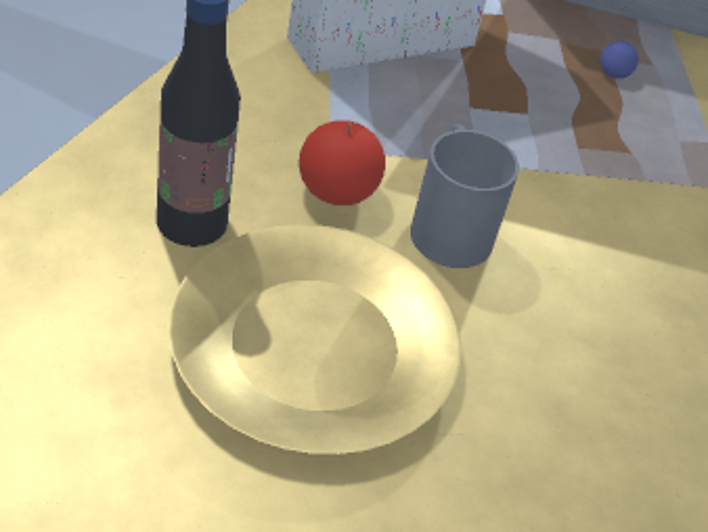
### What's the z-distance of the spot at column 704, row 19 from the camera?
126.6 cm

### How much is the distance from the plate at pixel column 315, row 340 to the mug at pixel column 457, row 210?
15.9 cm

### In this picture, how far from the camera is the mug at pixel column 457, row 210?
94.1 cm

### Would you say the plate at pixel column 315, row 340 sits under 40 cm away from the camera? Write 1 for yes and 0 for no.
0

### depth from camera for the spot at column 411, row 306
93.6 cm

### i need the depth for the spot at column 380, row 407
86.7 cm

